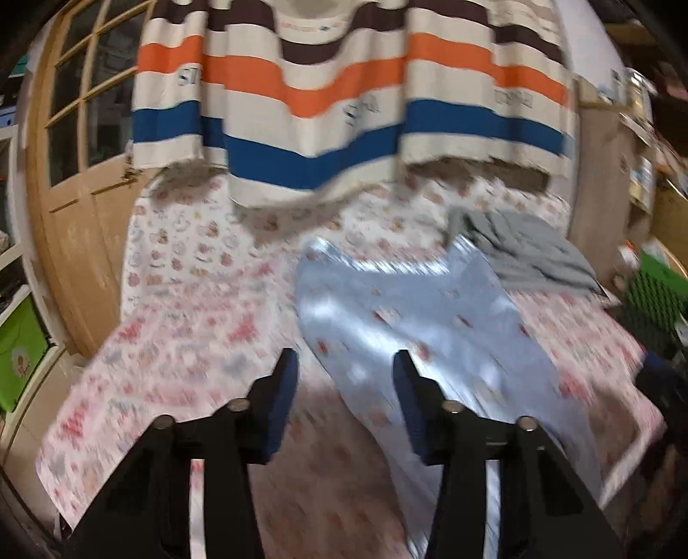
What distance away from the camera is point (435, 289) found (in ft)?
1.145

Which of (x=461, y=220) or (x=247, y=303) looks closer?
(x=247, y=303)

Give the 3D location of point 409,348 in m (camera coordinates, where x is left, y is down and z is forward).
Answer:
(-0.061, 0.057, 0.233)

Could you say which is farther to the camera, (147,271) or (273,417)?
(147,271)

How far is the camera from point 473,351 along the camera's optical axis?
0.231m

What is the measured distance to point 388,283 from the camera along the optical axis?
1.189ft

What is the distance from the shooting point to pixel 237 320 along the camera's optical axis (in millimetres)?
311

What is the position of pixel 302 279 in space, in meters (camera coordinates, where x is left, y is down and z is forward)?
(0.050, -0.009, 0.321)

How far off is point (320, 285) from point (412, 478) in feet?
0.761

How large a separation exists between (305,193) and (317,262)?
5.13 inches

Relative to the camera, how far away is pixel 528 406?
0.168m

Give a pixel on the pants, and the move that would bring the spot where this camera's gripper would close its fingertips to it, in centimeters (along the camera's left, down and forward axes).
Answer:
[422, 318], offset (-8.5, -0.1, 14.4)

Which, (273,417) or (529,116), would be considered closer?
(273,417)

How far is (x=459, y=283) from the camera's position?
36.8 cm

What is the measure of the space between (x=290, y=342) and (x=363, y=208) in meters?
0.341

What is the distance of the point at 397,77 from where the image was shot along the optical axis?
37.9cm

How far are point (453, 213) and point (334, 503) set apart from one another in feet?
1.789

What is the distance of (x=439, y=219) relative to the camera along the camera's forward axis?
53.5cm
